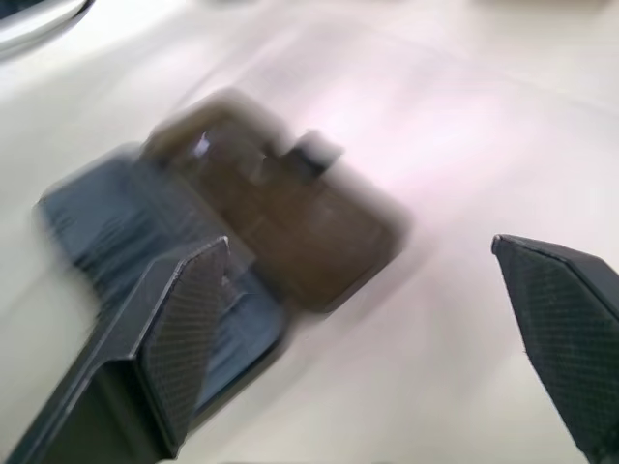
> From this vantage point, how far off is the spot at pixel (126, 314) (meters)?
0.064
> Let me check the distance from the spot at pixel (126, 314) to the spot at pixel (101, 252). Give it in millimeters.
186
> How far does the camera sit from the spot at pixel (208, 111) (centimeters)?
29.9
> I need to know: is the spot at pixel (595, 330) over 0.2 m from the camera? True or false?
False
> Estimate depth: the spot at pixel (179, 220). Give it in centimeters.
23.3
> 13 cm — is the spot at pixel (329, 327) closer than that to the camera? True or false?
False
